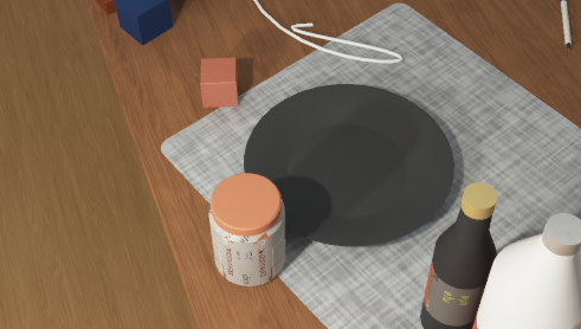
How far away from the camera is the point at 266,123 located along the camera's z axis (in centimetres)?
116.4

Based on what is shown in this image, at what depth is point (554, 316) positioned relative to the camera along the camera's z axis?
2.425 feet

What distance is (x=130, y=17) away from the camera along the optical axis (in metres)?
1.263

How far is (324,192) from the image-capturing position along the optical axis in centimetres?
111.5

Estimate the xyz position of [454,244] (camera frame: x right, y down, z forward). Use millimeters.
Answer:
(157, 77, 871)

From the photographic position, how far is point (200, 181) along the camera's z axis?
1.131 meters

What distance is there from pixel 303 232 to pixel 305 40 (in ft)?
1.127

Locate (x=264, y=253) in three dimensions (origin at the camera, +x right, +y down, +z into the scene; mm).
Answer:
(-29, 99, 983)

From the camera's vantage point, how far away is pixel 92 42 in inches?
88.26

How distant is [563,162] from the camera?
114.6cm

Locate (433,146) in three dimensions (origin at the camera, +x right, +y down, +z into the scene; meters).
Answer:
(0.180, -0.023, 1.142)

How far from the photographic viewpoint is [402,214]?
3.553 ft

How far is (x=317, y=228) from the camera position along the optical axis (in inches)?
42.00
